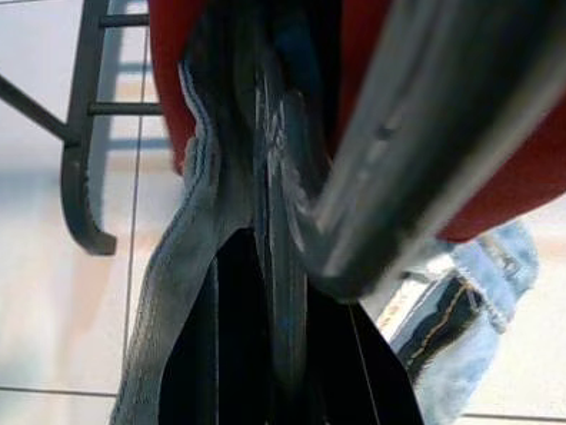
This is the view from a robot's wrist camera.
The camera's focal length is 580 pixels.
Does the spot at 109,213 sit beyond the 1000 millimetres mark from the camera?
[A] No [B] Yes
[A] No
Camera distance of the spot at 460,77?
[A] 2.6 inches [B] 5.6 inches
[A] 2.6 inches
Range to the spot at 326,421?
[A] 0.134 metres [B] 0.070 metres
[B] 0.070 metres
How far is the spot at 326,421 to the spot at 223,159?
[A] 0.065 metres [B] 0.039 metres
[A] 0.065 metres
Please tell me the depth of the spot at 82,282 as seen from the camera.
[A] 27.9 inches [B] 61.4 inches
[A] 27.9 inches
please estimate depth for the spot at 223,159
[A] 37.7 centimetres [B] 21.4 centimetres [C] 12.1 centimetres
[C] 12.1 centimetres
